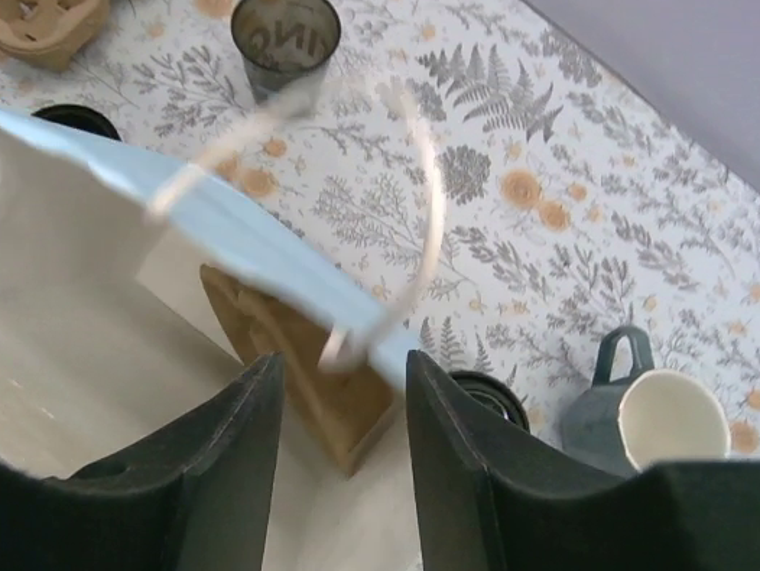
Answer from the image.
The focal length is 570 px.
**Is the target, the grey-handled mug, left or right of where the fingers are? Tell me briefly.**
Going by the photo, right.

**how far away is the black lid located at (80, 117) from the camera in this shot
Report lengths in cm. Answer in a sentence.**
Its depth is about 48.0 cm.

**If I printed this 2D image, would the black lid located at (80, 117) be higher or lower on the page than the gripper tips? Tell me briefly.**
In the 2D image, the black lid located at (80, 117) appears higher than the gripper tips.

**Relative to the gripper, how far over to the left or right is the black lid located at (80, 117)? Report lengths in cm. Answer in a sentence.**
It's 22.9 cm left.

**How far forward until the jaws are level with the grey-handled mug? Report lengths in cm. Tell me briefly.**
Still 10.5 cm.

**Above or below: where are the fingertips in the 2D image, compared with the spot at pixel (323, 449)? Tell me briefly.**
The fingertips appear above the spot at pixel (323, 449) in the 2D image.

